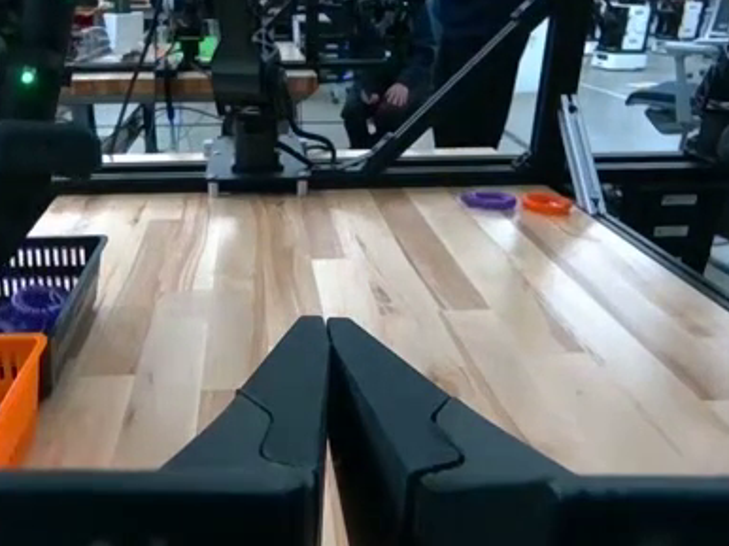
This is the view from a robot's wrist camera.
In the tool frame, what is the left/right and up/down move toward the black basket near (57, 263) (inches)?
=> left by 7.4, down by 4.9
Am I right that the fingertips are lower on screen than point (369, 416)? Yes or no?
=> no
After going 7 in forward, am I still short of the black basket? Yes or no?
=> yes
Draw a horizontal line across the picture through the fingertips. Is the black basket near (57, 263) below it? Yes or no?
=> no
